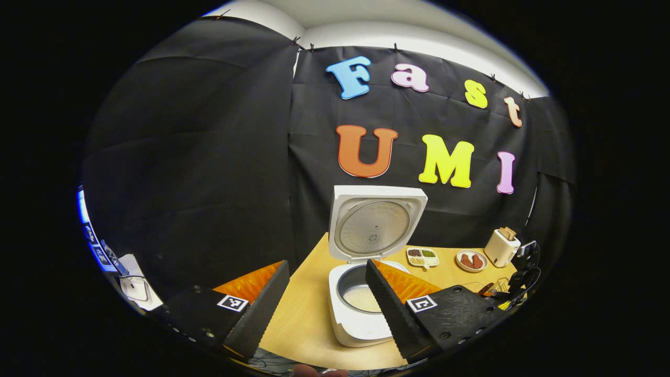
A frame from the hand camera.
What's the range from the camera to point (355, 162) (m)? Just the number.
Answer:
0.832
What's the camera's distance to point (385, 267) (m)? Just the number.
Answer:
0.123
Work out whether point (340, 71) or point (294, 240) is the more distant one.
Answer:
point (294, 240)
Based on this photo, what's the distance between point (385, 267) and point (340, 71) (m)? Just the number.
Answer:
1.021
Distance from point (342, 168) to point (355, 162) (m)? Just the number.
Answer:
0.076
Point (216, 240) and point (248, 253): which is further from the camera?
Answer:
point (248, 253)
